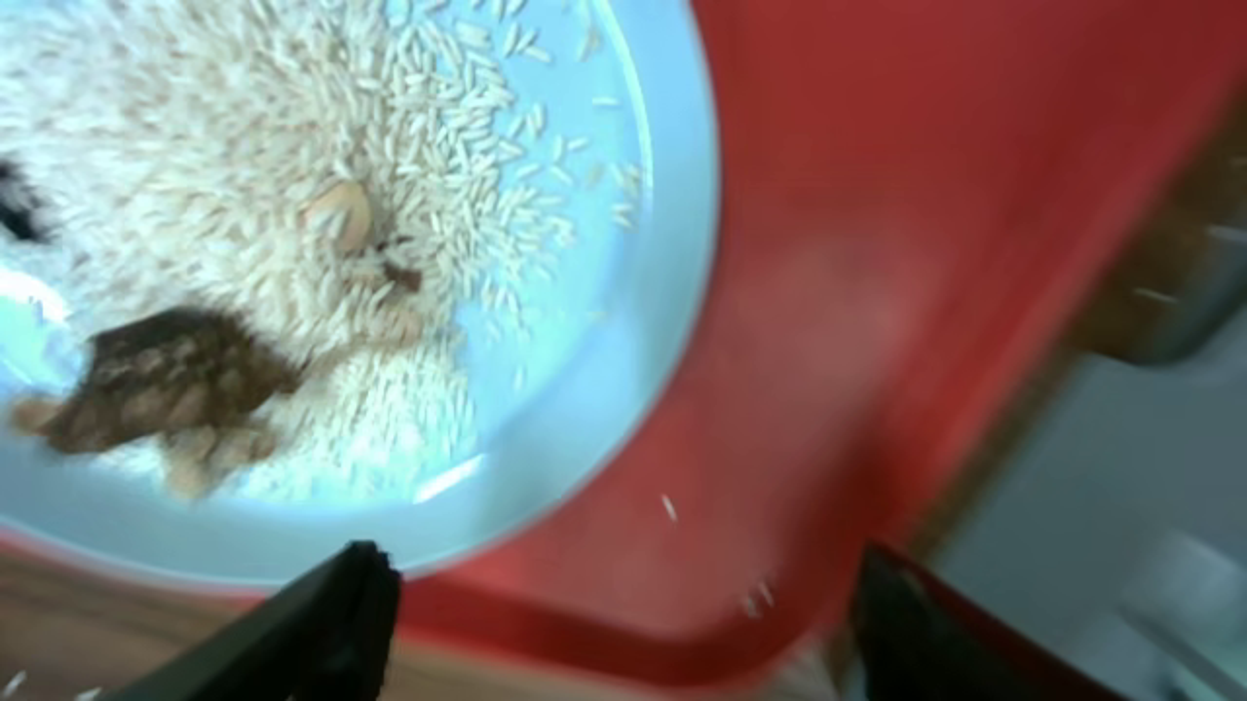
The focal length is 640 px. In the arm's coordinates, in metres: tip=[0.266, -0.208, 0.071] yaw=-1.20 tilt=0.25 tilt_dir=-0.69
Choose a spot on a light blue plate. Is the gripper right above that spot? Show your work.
Light blue plate: pixel (620, 300)
Where the gripper would land: (555, 382)
Offset right in the image ≈ 0.018 m
Offset up in the image ≈ 0.021 m
Image right, in the arm's axes = (cos(yaw), sin(yaw)) = (cos(-1.20), sin(-1.20)) = (0.362, -0.932)
Image up, in the arm's axes = (-sin(yaw), cos(yaw)) = (0.932, 0.362)
Move = offset right × image right + offset up × image up = 0.018 × (0.362, -0.932) + 0.021 × (0.932, 0.362) = (0.026, -0.009) m
Target = tip + move = (0.266, -0.208) + (0.026, -0.009) = (0.292, -0.217) m
Length of the move = √(0.026² + (-0.009)²) = 0.028 m
Lined up (within 0.02 m)? 0.028 ≥ 0.02, so no
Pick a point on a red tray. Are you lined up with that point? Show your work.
Red tray: pixel (959, 133)
Where the gripper would land: (555, 382)
Offset right in the image ≈ 0.119 m
Offset up in the image ≈ 0.063 m
Image right, in the arm's axes = (cos(yaw), sin(yaw)) = (cos(-1.20), sin(-1.20)) = (0.362, -0.932)
Image up, in the arm's axes = (-sin(yaw), cos(yaw)) = (0.932, 0.362)
Move = offset right × image right + offset up × image up = 0.119 × (0.362, -0.932) + 0.063 × (0.932, 0.362) = (0.102, -0.088) m
Target = tip + move = (0.266, -0.208) + (0.102, -0.088) = (0.368, -0.296) m
Length of the move = √(0.102² + (-0.088)²) = 0.135 m
Lined up (within 0.02 m)? 0.135 ≥ 0.02, so no
